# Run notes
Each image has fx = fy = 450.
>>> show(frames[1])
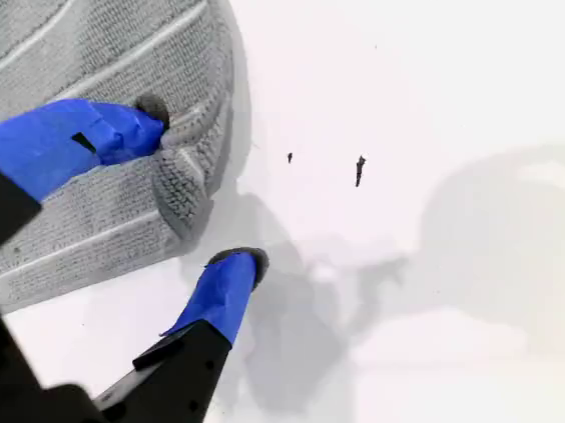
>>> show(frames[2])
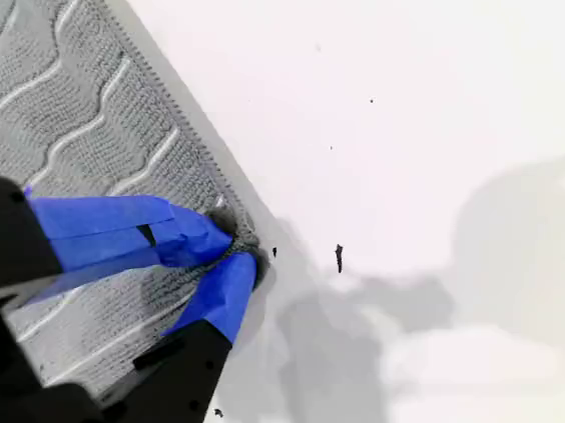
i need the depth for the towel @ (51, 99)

about 16.9 centimetres

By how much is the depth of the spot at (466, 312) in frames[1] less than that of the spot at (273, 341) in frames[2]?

2.9 centimetres

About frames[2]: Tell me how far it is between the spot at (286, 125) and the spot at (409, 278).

about 6.0 centimetres

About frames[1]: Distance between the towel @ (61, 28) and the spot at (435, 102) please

about 13.0 centimetres

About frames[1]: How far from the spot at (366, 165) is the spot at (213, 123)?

about 4.9 centimetres

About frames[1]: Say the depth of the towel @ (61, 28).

about 16.1 centimetres

